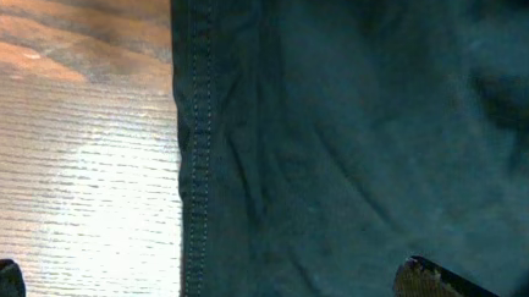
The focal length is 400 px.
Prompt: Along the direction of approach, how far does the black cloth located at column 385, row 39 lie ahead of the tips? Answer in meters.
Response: 0.120 meters ahead.

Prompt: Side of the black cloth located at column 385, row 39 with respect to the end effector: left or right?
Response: Going by the photo, right.

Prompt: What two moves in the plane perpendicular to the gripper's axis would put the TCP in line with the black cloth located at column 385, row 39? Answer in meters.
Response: The gripper should go 0.084 meters right and 0.032 meters up.

